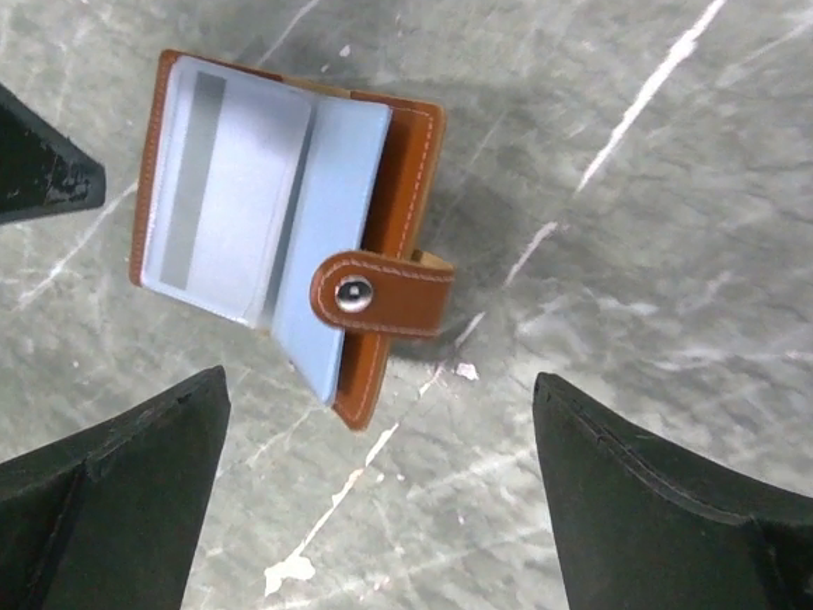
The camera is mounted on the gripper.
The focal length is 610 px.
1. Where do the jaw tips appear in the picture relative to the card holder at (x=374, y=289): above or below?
below
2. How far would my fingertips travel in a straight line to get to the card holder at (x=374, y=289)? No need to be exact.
1 inch
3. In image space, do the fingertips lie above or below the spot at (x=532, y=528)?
above
